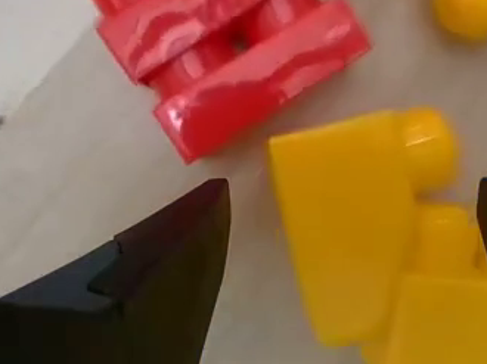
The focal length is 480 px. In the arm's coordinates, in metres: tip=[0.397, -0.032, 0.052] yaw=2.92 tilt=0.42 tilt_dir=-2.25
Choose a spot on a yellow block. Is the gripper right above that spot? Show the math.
Yellow block: at (363, 218)
Spot straight below the gripper: (327, 192)
Error right in the image ≈ 0.010 m
Error up in the image ≈ -0.008 m
Image right, in the arm's axes = (cos(yaw), sin(yaw)) = (cos(2.92), sin(2.92)) = (-0.976, 0.220)
Image up, in the arm's axes = (-sin(yaw), cos(yaw)) = (-0.220, -0.976)
Move = error right × image right + error up × image up = 0.010 × (-0.976, 0.220) + (-0.008) × (-0.220, -0.976) = (-0.008, 0.010) m
Target = tip + move = (0.397, -0.032) + (-0.008, 0.010) = (0.389, -0.022) m
Distance to move = √((-0.008)² + 0.010²) = 0.013 m
Lined up (within 0.02 m)? 0.013 < 0.02, so yes
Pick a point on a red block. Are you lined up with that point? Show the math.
Red block: at (223, 14)
Spot straight below the gripper: (327, 192)
Error right in the image ≈ -0.028 m
Error up in the image ≈ 0.049 m
Image right, in the arm's axes = (cos(yaw), sin(yaw)) = (cos(2.92), sin(2.92)) = (-0.976, 0.220)
Image up, in the arm's axes = (-sin(yaw), cos(yaw)) = (-0.220, -0.976)
Move = error right × image right + error up × image up = -0.028 × (-0.976, 0.220) + 0.049 × (-0.220, -0.976) = (0.017, -0.054) m
Target = tip + move = (0.397, -0.032) + (0.017, -0.054) = (0.414, -0.086) m
Distance to move = √(0.017² + (-0.054)²) = 0.057 m
Lined up (within 0.02 m)? 0.057 ≥ 0.02, so no
